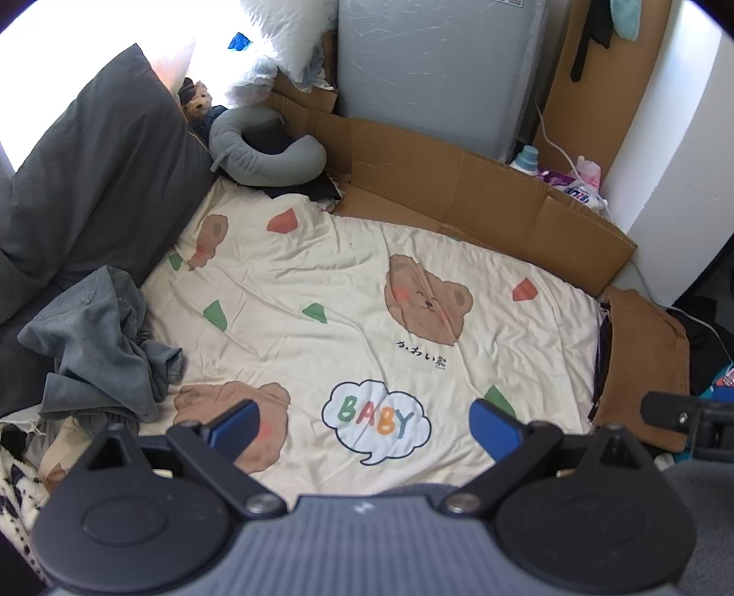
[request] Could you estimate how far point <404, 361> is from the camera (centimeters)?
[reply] 60.2 cm.
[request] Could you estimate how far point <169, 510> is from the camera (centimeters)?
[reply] 5.1 cm.
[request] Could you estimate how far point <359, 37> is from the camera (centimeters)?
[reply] 56.6 cm.
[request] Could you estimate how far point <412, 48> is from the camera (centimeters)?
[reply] 54.0 cm.
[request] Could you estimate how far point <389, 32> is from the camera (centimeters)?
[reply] 52.8 cm.
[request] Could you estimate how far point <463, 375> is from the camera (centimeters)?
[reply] 58.8 cm.
